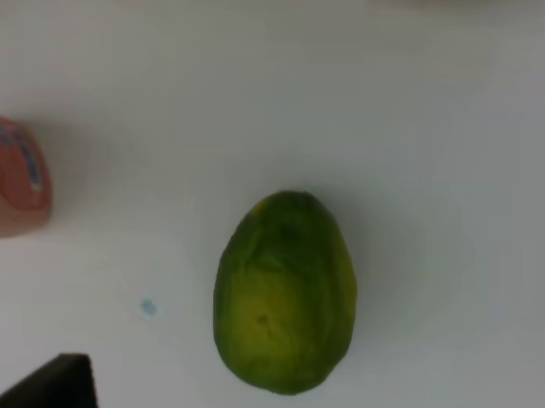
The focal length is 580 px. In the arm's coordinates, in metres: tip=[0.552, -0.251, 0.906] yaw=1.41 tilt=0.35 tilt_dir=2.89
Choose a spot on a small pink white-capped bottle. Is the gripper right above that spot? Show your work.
Small pink white-capped bottle: at (18, 180)
Spot straight below the gripper: (294, 294)
Error right in the picture: about -0.117 m
Error up in the picture: about 0.044 m
Picture right, in the arm's axes = (cos(yaw), sin(yaw)) = (cos(1.41), sin(1.41)) = (0.160, 0.987)
Picture up, in the arm's axes = (-sin(yaw), cos(yaw)) = (-0.987, 0.160)
Move = error right * picture right + error up * picture up = -0.117 * (0.160, 0.987) + 0.044 * (-0.987, 0.160) = (-0.062, -0.108) m
New position = tip + move = (0.552, -0.251) + (-0.062, -0.108) = (0.490, -0.359) m
Distance to move = sqrt((-0.062)^2 + (-0.108)^2) = 0.125 m
Lined up (within 0.02 m)? 0.125 >= 0.02, so no
